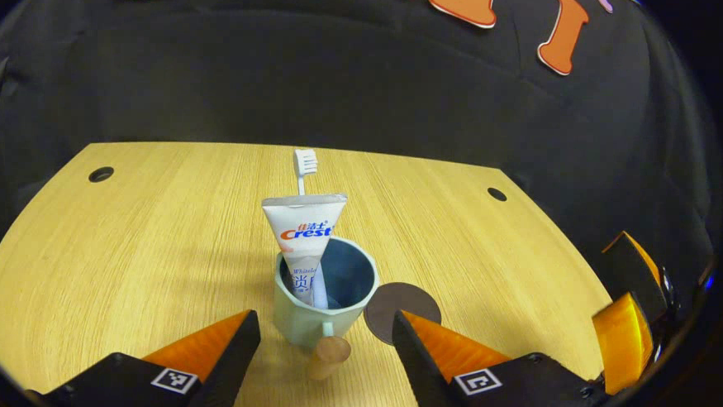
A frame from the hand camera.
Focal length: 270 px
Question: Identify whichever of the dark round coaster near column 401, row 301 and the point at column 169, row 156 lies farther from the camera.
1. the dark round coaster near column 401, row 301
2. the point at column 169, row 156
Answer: 2.

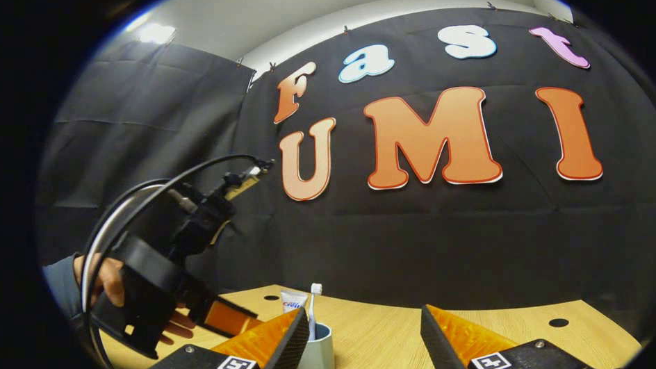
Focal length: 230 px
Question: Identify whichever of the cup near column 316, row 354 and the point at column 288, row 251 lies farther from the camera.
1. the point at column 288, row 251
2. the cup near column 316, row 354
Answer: 1.

